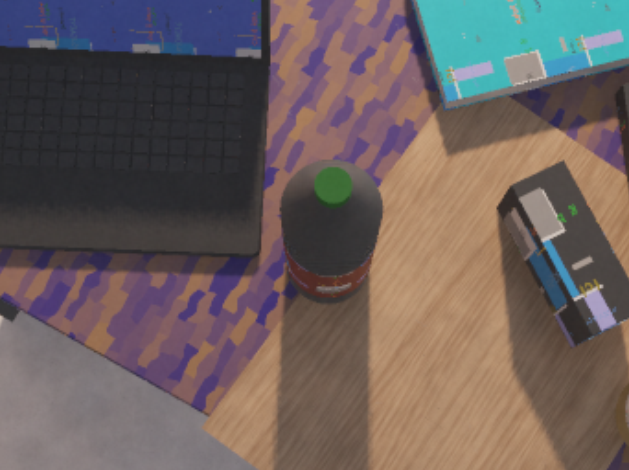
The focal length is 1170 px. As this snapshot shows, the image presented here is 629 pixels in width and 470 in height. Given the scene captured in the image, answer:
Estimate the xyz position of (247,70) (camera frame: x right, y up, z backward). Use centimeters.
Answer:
(-7.2, 17.7, -126.3)

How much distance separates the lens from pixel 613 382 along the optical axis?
1.199 metres

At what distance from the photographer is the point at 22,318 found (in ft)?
6.845

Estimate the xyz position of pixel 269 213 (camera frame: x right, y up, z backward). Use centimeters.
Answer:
(-4.7, 2.2, -124.1)

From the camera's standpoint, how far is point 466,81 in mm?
1238

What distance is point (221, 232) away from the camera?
48.19 inches

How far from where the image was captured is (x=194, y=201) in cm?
123.1

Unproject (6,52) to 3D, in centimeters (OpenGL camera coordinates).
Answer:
(-32.8, 19.5, -126.5)

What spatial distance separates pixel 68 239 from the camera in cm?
122.2

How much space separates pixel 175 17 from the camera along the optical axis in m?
1.226

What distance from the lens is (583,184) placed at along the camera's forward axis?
1.246 metres

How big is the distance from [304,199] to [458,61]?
0.361m

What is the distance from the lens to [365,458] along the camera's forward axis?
46.57 inches
